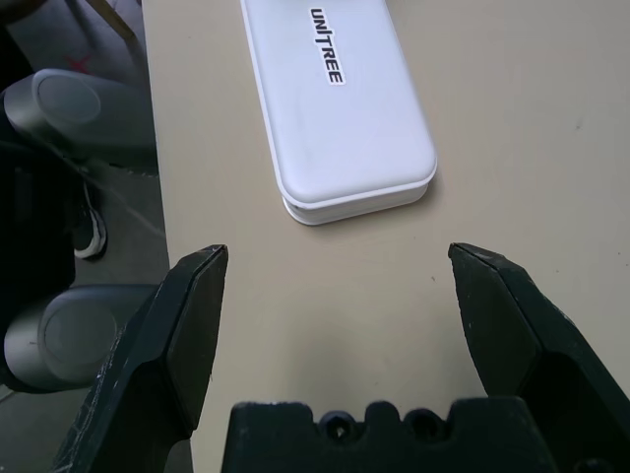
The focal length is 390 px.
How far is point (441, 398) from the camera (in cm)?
19.8
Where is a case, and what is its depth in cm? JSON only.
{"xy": [335, 107], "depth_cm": 21.3}
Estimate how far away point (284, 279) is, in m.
0.217
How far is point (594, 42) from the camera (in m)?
0.247
